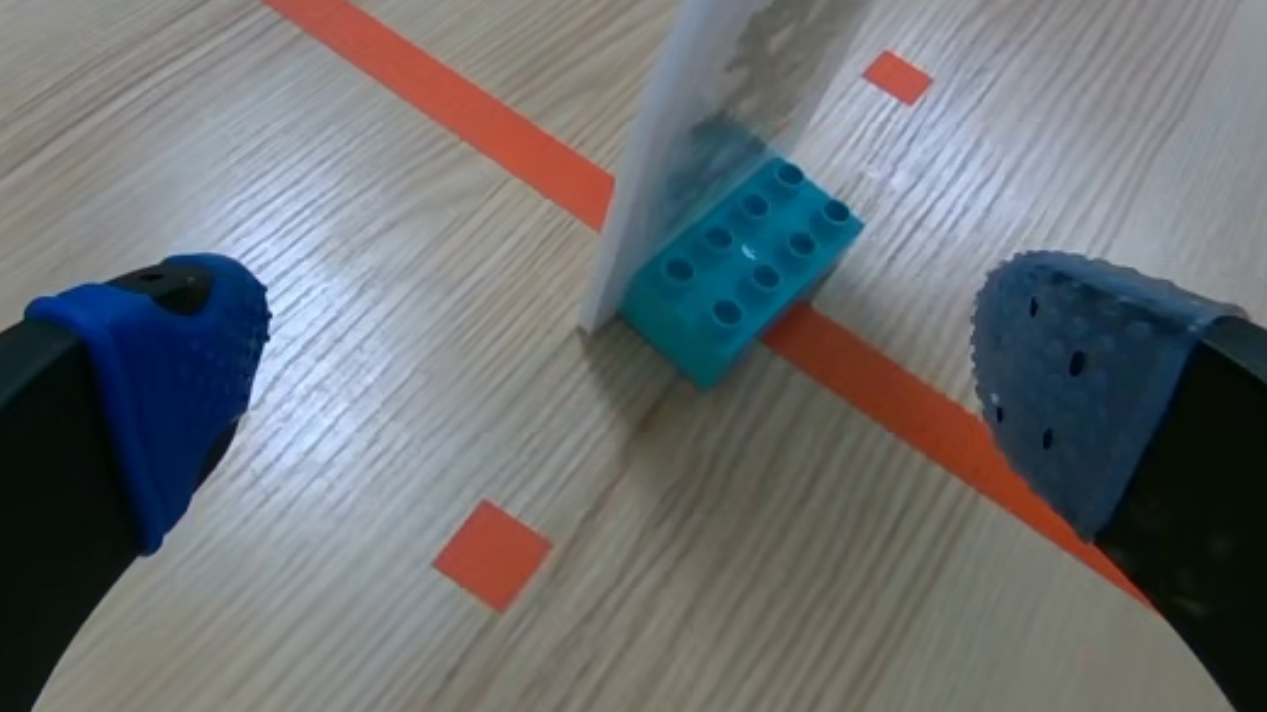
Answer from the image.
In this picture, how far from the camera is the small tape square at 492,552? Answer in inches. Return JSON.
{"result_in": 8.7}
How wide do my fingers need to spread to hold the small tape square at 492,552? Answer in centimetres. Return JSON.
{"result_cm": 1.9}
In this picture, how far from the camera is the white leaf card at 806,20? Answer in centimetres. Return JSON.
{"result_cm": 20.2}
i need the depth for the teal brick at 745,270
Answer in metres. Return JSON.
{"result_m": 0.248}
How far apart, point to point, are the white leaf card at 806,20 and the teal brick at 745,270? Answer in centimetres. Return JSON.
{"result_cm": 7.0}
